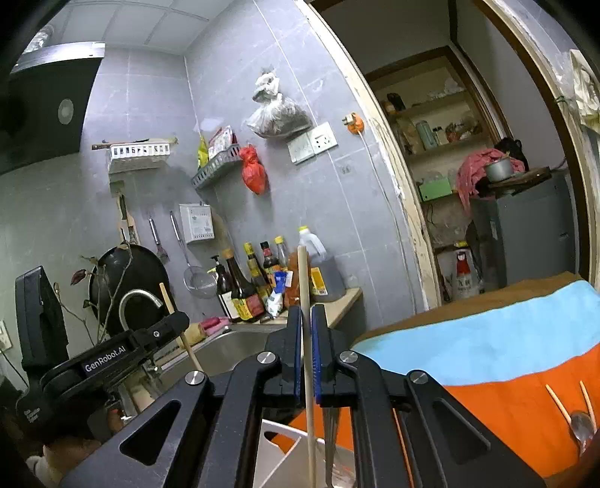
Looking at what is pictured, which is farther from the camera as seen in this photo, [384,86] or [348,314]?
[384,86]

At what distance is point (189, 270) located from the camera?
0.829 metres

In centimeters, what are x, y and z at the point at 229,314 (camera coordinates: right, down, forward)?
(-26.9, 22.8, 81.6)

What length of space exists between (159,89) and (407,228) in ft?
4.288

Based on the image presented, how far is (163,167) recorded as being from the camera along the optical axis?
2.647 feet

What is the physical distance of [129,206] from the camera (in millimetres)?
669

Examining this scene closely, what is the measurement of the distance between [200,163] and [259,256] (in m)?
0.475

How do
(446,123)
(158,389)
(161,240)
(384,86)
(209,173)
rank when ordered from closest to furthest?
(158,389)
(161,240)
(209,173)
(446,123)
(384,86)

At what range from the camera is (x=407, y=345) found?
334mm

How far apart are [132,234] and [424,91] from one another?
225.0 centimetres

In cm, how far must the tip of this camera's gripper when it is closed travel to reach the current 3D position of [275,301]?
64.8

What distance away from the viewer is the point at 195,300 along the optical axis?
821 millimetres

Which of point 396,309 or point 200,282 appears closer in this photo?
point 396,309

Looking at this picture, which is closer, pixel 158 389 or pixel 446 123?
pixel 158 389

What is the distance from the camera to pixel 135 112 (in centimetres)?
68.9

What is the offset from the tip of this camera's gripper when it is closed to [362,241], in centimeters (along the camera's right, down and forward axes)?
(19.1, -7.3, 58.3)

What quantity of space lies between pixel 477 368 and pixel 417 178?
1824 mm

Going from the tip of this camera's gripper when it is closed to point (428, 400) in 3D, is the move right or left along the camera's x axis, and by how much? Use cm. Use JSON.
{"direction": "right", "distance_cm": 3.9}

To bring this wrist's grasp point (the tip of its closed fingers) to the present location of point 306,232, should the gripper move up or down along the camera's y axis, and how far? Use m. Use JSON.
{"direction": "up", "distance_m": 0.103}

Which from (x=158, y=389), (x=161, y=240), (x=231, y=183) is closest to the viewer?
(x=158, y=389)

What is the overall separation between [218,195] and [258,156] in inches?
12.03

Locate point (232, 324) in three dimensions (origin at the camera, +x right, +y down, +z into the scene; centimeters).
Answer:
(-26.0, 26.7, 81.3)

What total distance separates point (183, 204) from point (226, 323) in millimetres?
505

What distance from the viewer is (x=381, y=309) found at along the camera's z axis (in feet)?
2.406

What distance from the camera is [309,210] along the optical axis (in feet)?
2.558

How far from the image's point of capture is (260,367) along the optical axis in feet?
0.240

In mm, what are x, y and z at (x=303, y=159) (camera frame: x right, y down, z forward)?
(7, -313, 730)
